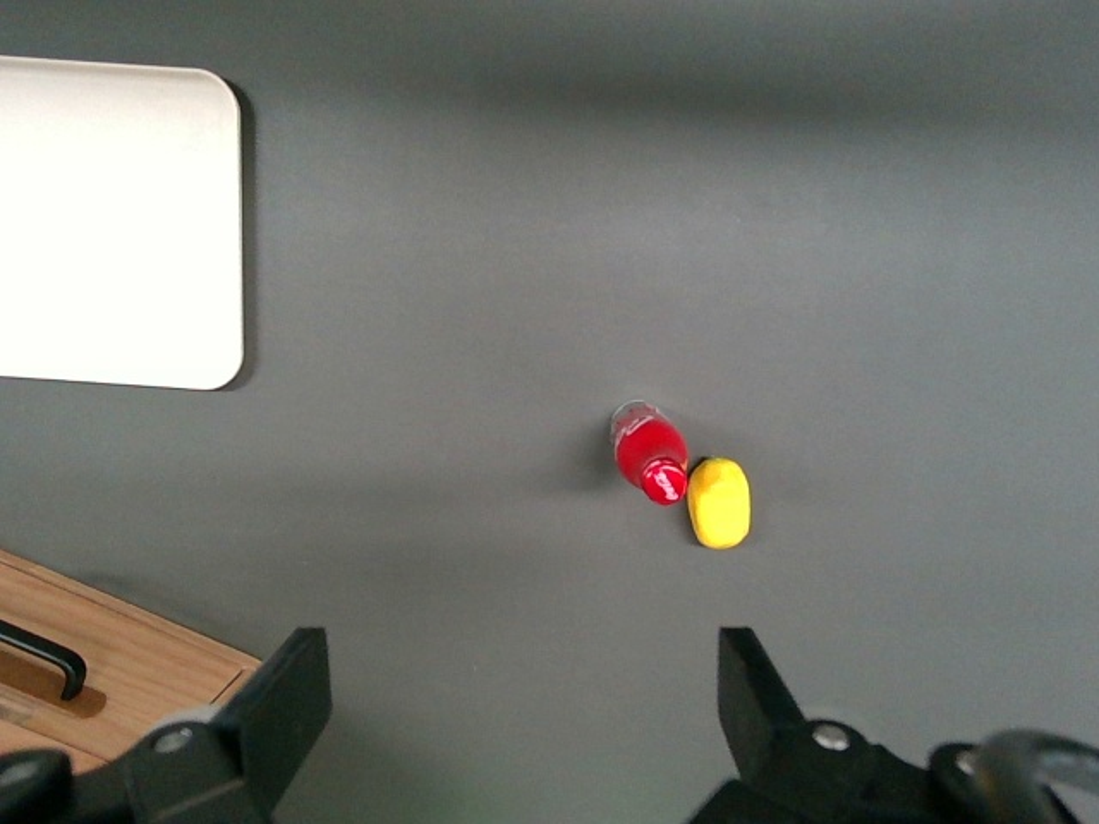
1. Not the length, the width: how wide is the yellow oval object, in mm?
About 51 millimeters
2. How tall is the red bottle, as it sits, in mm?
About 185 millimeters
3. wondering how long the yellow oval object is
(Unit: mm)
About 77 millimeters
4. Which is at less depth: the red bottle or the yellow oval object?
The red bottle
